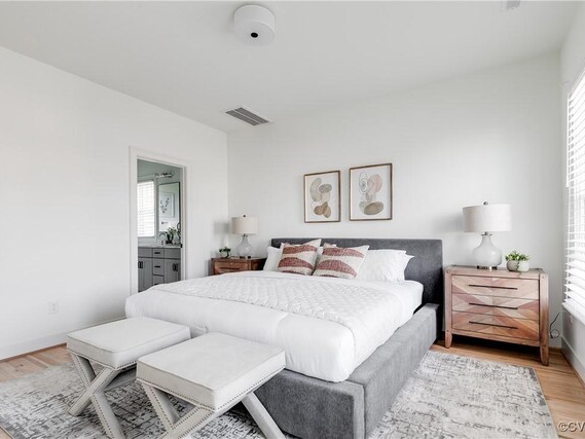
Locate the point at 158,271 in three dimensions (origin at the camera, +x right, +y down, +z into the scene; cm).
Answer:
(-210, 83, 528)

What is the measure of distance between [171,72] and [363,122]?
2178 mm

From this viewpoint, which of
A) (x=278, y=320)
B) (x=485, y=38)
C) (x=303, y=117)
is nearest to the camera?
(x=278, y=320)

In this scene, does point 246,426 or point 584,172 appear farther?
point 584,172

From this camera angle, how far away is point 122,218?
148 inches

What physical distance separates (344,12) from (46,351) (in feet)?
12.4

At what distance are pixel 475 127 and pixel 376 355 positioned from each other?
259 centimetres

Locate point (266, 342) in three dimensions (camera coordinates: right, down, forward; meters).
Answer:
(-0.14, 0.67, 1.82)

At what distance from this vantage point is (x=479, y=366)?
8.49 ft

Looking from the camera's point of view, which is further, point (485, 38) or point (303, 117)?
point (303, 117)

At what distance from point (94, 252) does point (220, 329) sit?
7.25 ft

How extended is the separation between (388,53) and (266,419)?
116 inches

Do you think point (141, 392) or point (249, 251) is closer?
point (141, 392)

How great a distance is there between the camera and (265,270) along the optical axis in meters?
3.93

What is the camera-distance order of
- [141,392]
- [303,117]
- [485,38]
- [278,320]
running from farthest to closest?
1. [303,117]
2. [485,38]
3. [141,392]
4. [278,320]

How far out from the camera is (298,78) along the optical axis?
3.42 meters

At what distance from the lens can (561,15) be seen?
2467 mm

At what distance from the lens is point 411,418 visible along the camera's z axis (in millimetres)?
1862

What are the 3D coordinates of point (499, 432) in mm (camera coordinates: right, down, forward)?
(1075, 1107, 1740)

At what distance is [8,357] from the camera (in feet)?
9.33

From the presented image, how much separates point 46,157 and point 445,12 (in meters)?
3.59

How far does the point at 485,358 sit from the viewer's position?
2778mm

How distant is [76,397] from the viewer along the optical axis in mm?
2153
